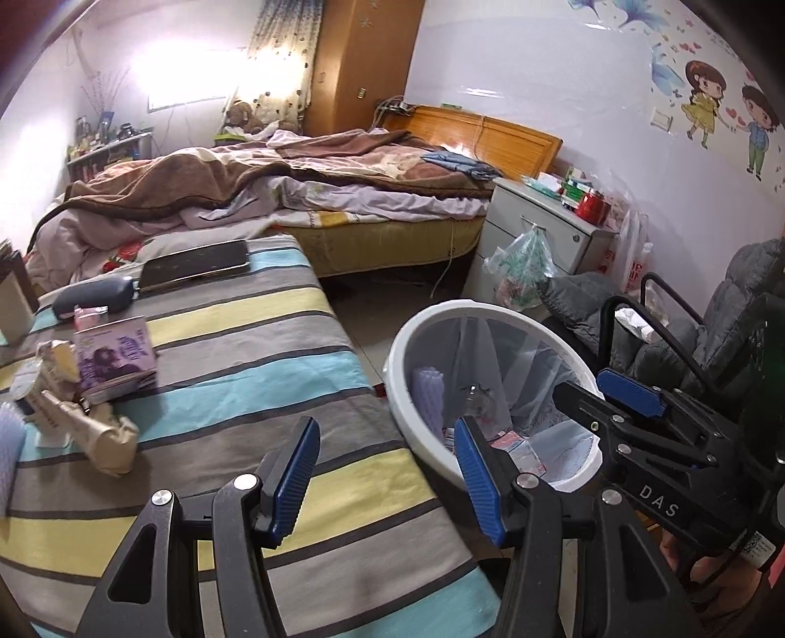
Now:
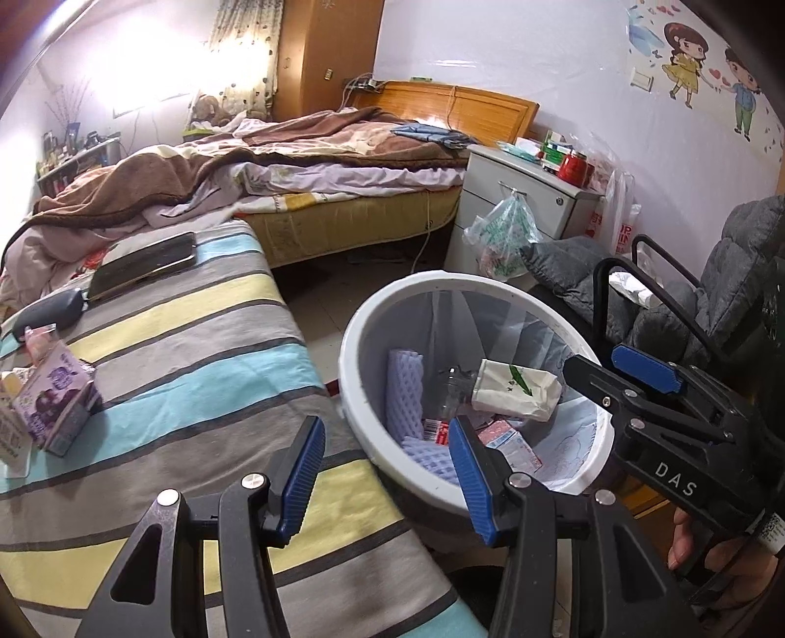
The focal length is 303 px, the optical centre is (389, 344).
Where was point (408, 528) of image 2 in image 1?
[440, 505]
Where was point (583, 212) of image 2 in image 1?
[597, 249]
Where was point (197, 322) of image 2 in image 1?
[258, 324]
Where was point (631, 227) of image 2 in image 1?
[642, 265]
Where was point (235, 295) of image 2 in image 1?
[292, 304]
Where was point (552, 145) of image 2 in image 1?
[573, 182]
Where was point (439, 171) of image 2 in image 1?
[465, 200]
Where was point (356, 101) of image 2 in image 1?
[386, 122]
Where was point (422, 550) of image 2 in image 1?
[450, 523]
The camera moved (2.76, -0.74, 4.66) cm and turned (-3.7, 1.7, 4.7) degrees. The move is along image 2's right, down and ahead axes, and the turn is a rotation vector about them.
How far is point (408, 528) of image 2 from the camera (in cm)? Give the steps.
Match in image 1: (440, 505)
Lens distortion: too large to triangulate
Depth by eye ≈ 14.4 cm
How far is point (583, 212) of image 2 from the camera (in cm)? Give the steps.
Match in image 1: (597, 249)
Lens distortion: too large to triangulate
Depth by eye ≈ 70.7 cm
